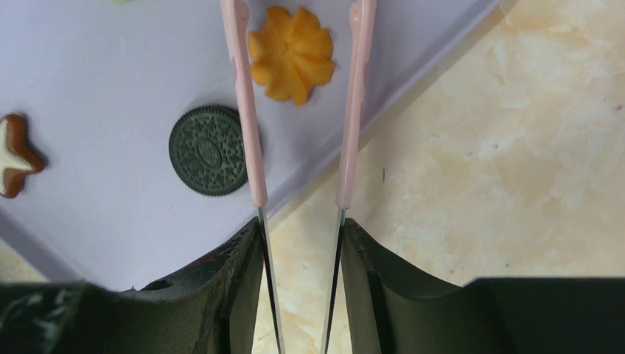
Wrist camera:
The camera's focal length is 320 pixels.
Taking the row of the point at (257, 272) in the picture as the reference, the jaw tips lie above it.
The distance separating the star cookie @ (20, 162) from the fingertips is 17 cm.
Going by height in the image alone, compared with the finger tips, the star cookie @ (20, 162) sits higher.
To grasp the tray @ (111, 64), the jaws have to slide left.
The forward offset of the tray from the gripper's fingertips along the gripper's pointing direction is 7 cm.
